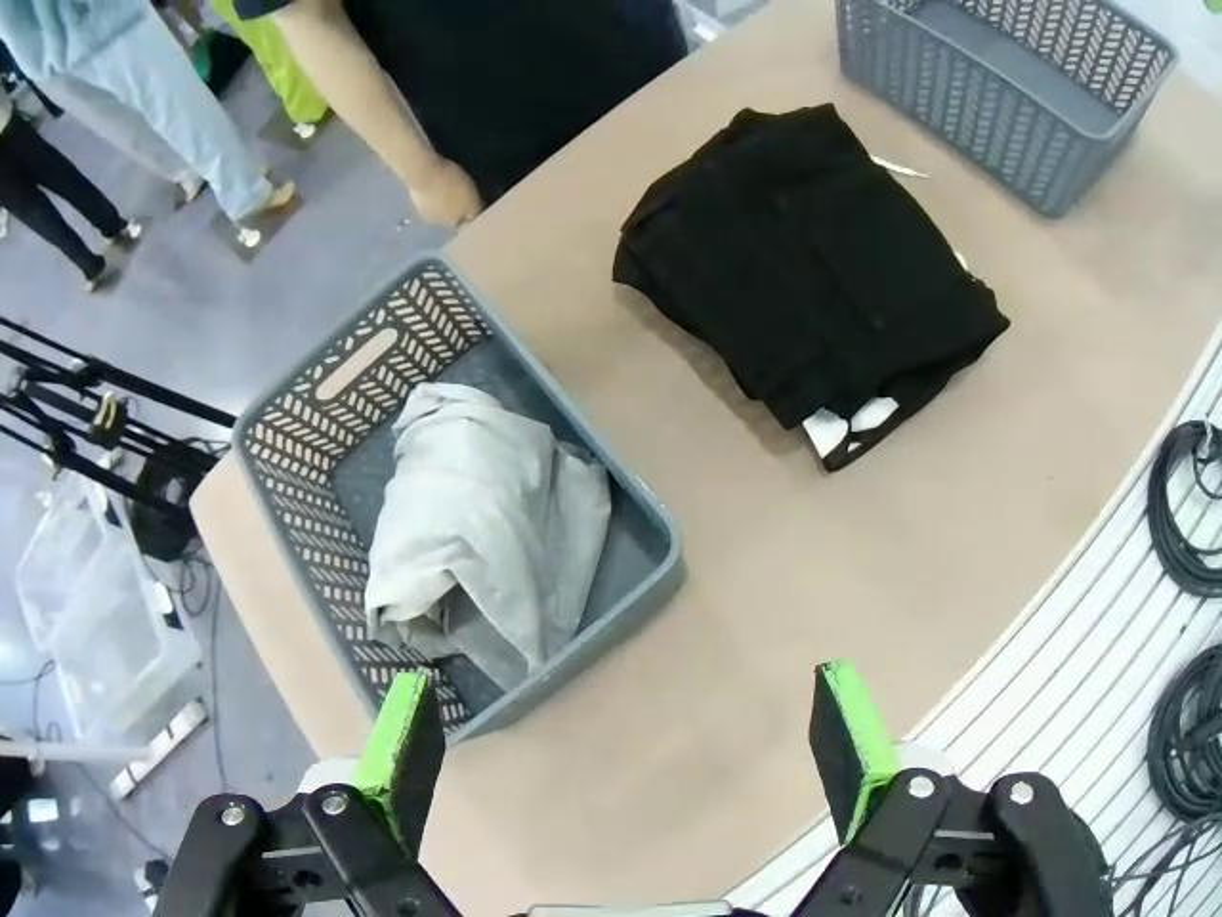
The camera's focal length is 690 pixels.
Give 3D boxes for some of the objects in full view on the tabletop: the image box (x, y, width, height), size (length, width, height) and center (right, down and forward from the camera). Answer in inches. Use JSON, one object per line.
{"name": "folded black garment", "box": [613, 105, 395, 365], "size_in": [10.1, 8.2, 4.2], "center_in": [6.1, -5.4, 19.5]}

